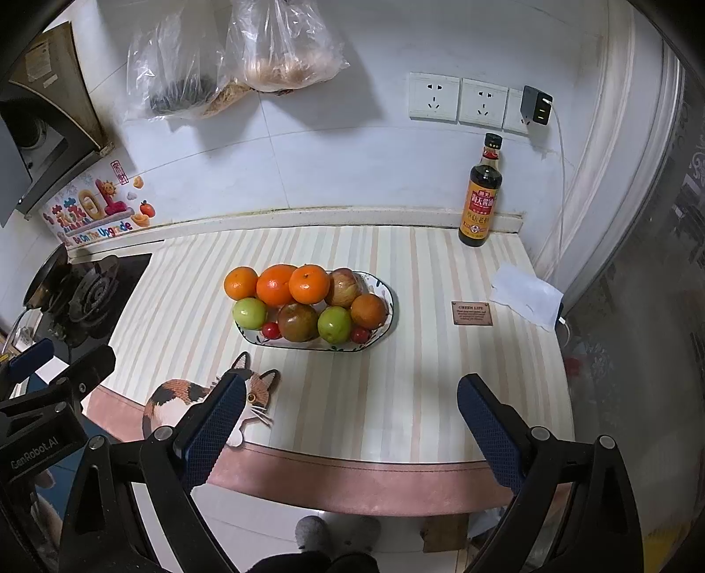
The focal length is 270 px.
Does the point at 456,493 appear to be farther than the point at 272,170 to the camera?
No

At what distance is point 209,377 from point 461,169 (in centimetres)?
61.8

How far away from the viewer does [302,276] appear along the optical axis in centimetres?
40.0

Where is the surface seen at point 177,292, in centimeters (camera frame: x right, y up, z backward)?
(-40.5, 1.8, -54.4)

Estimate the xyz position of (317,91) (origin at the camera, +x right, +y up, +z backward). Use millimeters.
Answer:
(-59, 361, -369)

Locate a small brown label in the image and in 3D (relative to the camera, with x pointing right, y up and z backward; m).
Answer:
(471,313), at (0.215, -0.023, -0.452)

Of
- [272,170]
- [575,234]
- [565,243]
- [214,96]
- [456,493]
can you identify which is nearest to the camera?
[456,493]

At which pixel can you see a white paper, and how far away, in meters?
(526, 295), 0.435 meters

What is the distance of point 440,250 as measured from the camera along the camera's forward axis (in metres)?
0.546

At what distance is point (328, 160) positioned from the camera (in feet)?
1.608

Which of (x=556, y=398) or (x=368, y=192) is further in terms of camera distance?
(x=368, y=192)

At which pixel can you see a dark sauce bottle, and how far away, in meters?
[480, 194], 0.440 meters

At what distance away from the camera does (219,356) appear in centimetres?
44.4

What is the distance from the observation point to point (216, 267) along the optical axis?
1.889ft

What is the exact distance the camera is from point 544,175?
43.3 cm

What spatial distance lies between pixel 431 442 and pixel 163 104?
65.9cm

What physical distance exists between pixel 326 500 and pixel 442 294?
39.5 centimetres

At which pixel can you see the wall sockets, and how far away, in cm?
(458, 99), 34.9 cm

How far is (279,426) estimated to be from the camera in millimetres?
369

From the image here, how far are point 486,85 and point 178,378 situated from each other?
76.0 cm

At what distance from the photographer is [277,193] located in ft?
1.860
